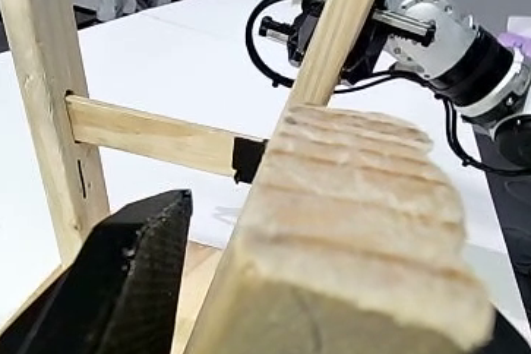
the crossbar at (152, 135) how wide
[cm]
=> 2.2 cm.
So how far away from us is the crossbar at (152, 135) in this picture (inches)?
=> 8.8 in.
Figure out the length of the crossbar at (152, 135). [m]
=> 0.087 m.
